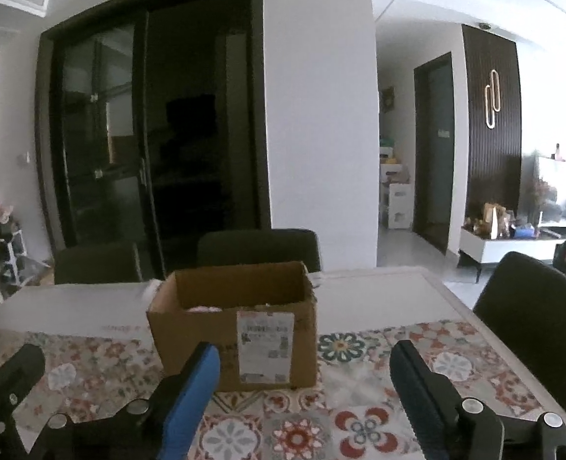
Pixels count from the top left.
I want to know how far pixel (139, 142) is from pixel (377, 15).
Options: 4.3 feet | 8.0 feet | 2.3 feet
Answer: 8.0 feet
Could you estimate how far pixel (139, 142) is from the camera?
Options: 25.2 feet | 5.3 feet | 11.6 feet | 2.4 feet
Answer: 5.3 feet
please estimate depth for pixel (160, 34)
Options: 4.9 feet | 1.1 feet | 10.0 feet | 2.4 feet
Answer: 4.9 feet
